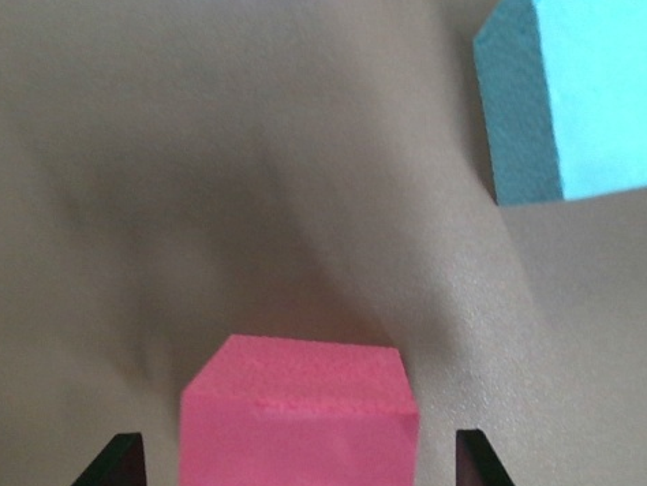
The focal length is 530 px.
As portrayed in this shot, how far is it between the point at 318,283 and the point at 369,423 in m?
0.067

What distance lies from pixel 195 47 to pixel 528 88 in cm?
11.2

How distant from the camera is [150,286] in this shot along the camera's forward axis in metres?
0.189

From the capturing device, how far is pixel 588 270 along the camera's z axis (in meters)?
0.183

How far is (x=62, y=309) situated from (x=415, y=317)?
12.6 centimetres

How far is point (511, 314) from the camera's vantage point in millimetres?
184

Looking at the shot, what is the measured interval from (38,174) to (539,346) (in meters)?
0.187

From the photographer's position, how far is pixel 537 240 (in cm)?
18.3

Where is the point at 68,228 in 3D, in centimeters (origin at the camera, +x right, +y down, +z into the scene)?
(-9.0, -0.5, 18.9)

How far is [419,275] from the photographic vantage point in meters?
0.185

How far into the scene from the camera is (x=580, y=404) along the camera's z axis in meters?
0.185

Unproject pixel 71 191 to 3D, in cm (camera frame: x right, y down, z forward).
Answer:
(-8.9, -1.8, 18.8)

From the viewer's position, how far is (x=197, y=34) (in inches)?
7.23

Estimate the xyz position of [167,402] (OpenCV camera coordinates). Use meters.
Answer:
(-0.056, 0.057, 0.191)

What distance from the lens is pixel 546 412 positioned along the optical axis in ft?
0.608

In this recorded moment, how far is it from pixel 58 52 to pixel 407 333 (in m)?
0.157

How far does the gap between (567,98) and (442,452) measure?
0.127 meters

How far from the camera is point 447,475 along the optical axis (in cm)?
18.8
